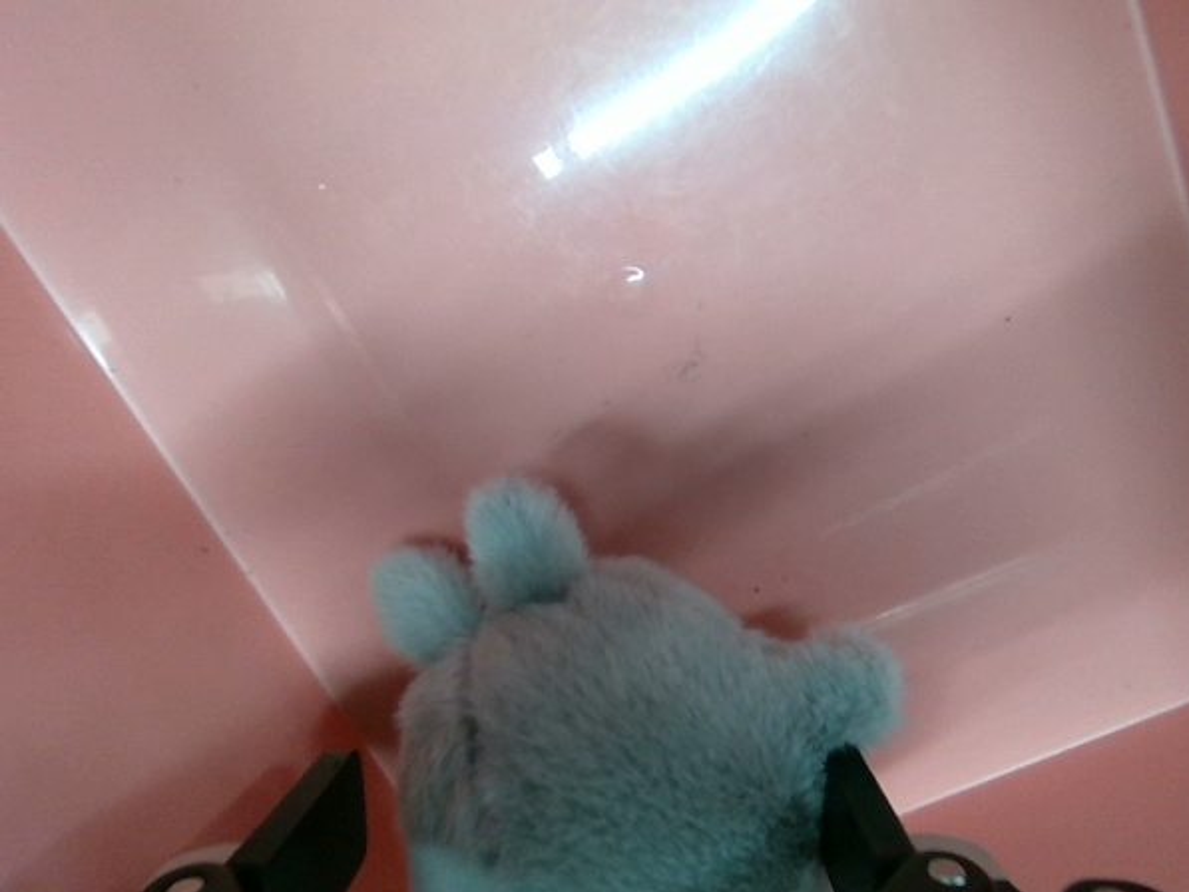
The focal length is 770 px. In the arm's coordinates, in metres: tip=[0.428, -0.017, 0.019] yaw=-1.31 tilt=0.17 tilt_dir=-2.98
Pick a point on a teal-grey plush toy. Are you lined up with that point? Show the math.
Teal-grey plush toy: at (638, 777)
Going straight down, the gripper lands at: (590, 761)
Offset right in the image ≈ 0.010 m
Offset up in the image ≈ 0.019 m (measured parallel to the ground, though from here the point appears below the landing spot)
Image right, in the arm's axes = (cos(yaw), sin(yaw)) = (cos(-1.31), sin(-1.31)) = (0.258, -0.966)
Image up, in the arm's axes = (-sin(yaw), cos(yaw)) = (0.966, 0.258)
Move = offset right × image right + offset up × image up = 0.010 × (0.258, -0.966) + 0.019 × (0.966, 0.258) = (0.021, -0.005) m
New position = tip + move = (0.428, -0.017) + (0.021, -0.005) = (0.449, -0.022) m
Distance to move = √(0.021² + (-0.005)²) = 0.022 m
Lined up (within 0.02 m)? 0.022 ≥ 0.02, so no
